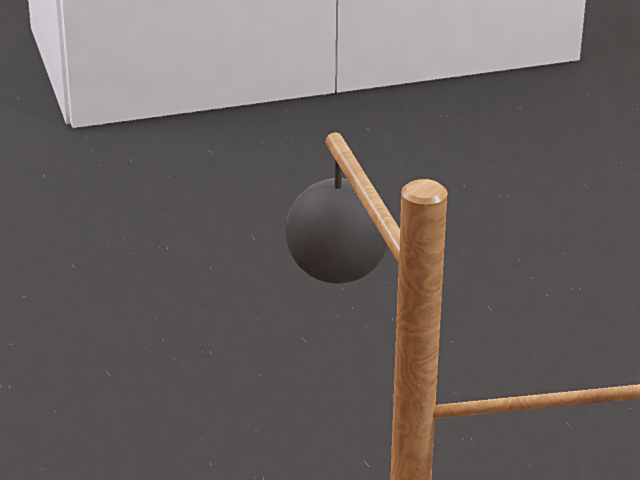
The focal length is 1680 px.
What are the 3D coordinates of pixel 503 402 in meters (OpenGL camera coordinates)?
(0.086, -0.076, -0.792)

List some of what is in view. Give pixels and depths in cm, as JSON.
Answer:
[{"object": "ball", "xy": [333, 234], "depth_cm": 85.8}]

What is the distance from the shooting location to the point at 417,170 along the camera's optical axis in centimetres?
149.1

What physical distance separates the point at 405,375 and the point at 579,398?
0.081m

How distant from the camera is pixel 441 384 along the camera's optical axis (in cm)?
122.8

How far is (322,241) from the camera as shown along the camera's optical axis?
0.860 meters

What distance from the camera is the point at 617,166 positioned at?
1.499m

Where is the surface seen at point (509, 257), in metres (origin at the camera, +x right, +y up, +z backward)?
(0.154, -0.014, -1.373)

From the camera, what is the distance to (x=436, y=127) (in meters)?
1.558

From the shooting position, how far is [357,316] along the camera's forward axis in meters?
1.300

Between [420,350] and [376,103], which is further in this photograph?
[376,103]

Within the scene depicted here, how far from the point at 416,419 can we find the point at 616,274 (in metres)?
0.590

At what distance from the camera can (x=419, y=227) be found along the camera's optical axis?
0.740 meters

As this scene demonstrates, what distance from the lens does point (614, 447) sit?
1169mm

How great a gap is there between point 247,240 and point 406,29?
0.319 m

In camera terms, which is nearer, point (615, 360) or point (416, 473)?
point (416, 473)

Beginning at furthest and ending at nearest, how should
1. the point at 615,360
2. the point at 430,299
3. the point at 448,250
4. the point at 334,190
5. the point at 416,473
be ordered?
the point at 448,250 → the point at 615,360 → the point at 334,190 → the point at 416,473 → the point at 430,299

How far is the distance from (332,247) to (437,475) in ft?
1.087
